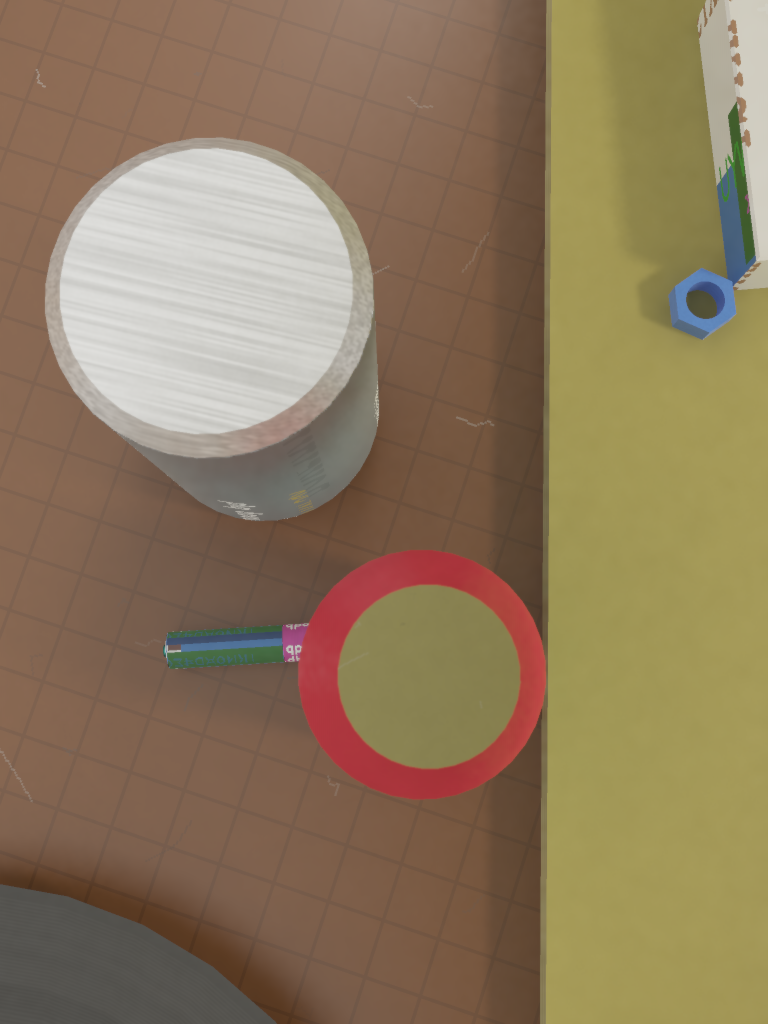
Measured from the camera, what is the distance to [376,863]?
1.169 ft

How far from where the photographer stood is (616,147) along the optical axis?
14.41 inches

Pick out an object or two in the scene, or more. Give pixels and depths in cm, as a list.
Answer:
- bottle (422,674): 20.9 cm
- nut (710,286): 35.6 cm

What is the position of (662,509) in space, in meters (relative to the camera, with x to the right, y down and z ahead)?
(0.078, -0.001, 0.354)

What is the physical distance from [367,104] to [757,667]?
0.657ft

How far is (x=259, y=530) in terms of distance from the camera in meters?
0.367

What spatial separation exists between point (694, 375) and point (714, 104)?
7.7cm

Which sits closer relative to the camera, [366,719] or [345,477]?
[366,719]

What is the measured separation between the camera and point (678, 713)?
1.139 ft

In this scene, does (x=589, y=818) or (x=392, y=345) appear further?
(x=392, y=345)

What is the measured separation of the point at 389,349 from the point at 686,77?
0.117 meters

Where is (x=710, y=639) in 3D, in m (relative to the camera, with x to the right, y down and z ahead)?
(0.090, 0.035, 0.349)

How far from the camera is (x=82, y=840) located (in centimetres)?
35.7

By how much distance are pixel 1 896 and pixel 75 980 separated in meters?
0.030

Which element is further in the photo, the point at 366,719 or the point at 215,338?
the point at 215,338

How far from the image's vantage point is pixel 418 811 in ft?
1.174

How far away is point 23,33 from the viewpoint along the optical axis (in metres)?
0.386

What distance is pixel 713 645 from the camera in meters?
0.349
